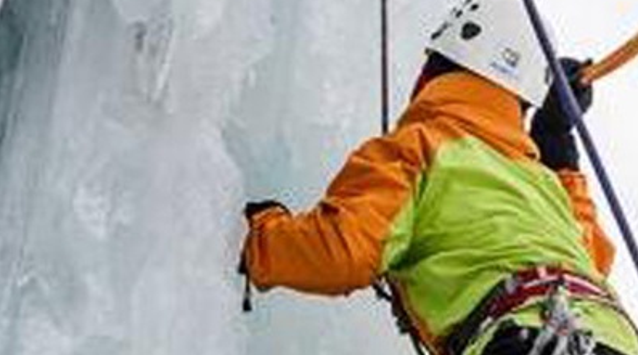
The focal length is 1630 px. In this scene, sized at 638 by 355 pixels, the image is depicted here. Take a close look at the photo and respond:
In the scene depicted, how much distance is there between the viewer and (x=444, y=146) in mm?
3359

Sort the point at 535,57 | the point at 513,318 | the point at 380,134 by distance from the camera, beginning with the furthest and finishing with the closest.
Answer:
the point at 380,134 → the point at 535,57 → the point at 513,318

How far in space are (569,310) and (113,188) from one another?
93 centimetres

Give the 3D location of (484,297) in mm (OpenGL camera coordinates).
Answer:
(324, -236, -3182)

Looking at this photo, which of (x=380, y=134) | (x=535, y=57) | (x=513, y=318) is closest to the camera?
(x=513, y=318)

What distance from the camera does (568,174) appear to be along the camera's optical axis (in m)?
4.10

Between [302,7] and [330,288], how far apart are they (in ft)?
3.75

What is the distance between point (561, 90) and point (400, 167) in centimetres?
50

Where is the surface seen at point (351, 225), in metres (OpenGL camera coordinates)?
(0.06, -0.09, -3.15)

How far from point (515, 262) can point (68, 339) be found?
87cm

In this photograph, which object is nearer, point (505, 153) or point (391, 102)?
point (505, 153)

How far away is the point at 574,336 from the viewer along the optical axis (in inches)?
114

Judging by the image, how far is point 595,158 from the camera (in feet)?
11.3

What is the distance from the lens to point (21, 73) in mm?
3464

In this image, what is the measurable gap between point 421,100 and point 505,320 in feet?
2.37

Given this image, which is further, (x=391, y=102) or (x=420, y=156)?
(x=391, y=102)

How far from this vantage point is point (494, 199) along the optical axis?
3.33 metres

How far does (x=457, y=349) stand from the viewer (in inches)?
126

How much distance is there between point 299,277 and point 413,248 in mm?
260

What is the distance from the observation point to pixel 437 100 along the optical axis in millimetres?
3597

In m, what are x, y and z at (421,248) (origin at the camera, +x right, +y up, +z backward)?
(0.21, -0.14, -3.33)

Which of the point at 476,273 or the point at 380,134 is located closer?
the point at 476,273

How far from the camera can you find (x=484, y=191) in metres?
3.32
